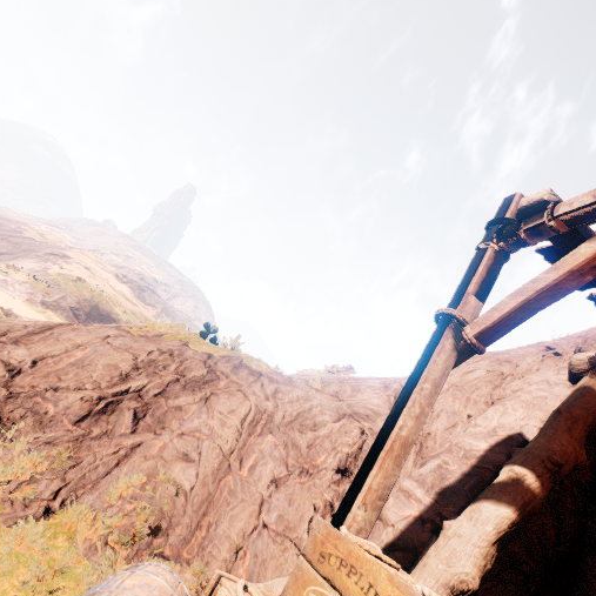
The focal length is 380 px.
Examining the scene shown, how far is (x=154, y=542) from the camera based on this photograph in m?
3.30

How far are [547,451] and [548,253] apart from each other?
6.64ft

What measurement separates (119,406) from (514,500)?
411cm

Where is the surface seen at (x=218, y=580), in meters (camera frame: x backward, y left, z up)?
(-2.52, 0.55, -1.93)

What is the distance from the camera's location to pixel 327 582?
8.17ft

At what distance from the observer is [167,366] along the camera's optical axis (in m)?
5.18

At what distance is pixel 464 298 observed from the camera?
3.73m

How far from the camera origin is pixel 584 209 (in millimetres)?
3194

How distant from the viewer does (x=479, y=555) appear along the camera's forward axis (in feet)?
10.5

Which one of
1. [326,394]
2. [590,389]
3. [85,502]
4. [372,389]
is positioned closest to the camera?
[85,502]

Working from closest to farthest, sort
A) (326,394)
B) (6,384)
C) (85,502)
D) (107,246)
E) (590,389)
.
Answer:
(85,502) → (6,384) → (590,389) → (326,394) → (107,246)

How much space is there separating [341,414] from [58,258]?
48872 mm

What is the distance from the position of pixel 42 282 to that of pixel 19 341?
3377 cm

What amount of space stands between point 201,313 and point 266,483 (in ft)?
250

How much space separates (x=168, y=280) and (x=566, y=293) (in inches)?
3096

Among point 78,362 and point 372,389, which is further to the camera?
point 372,389

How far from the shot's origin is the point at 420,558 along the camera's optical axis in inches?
136

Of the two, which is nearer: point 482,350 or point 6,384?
point 482,350

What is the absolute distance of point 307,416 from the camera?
5740mm

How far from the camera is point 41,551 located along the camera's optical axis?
267cm

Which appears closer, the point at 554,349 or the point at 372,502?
the point at 372,502

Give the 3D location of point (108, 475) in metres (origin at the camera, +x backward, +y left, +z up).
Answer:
(-3.59, 1.88, -1.76)

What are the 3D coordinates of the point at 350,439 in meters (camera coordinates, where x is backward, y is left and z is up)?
(-5.71, -0.78, -2.14)
